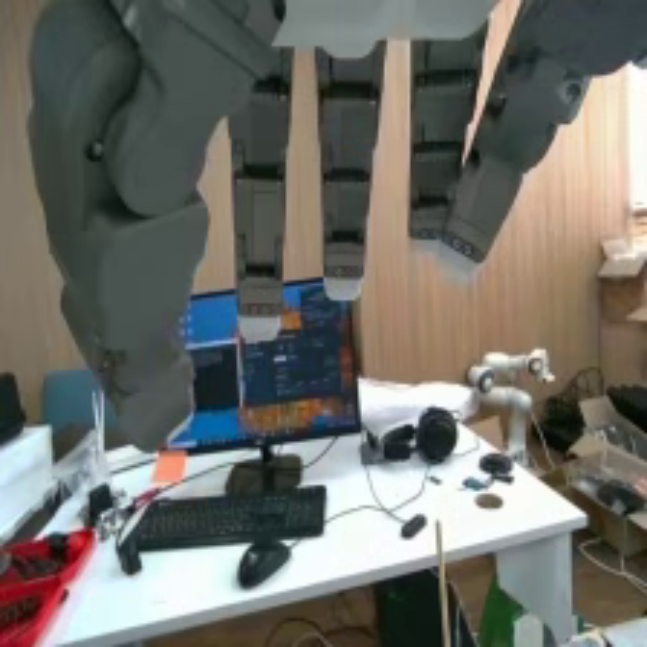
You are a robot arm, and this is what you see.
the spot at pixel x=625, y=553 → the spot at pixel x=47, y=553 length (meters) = 2.29
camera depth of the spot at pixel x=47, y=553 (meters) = 0.84
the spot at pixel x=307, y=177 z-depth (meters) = 2.75
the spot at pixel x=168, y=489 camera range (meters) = 1.08
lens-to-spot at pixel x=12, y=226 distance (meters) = 2.47
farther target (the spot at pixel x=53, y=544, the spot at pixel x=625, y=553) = spot at pixel x=625, y=553
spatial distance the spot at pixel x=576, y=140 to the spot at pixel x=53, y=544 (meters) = 3.56
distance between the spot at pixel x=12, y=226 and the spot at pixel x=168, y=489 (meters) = 2.23
